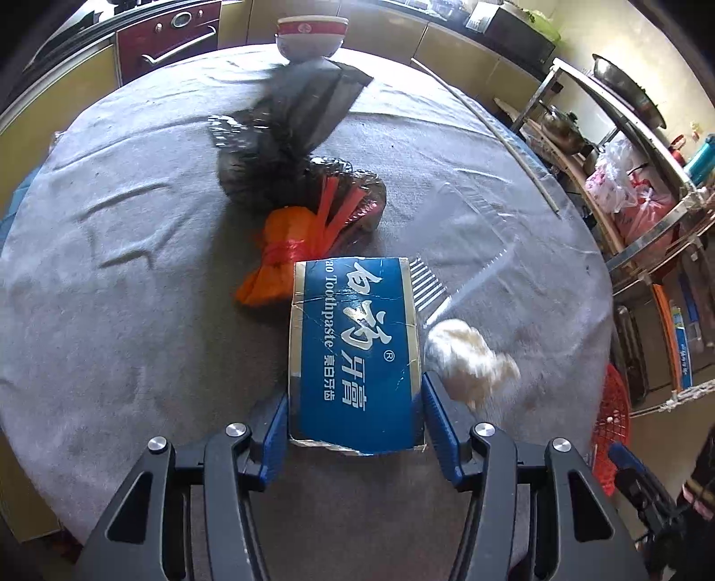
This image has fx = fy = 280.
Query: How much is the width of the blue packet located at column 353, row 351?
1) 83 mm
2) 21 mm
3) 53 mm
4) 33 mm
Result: 3)
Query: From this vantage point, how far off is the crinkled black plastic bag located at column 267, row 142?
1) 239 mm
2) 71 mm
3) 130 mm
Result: 3)
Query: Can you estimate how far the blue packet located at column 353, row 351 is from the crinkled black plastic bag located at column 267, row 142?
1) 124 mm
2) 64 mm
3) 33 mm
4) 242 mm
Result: 1)
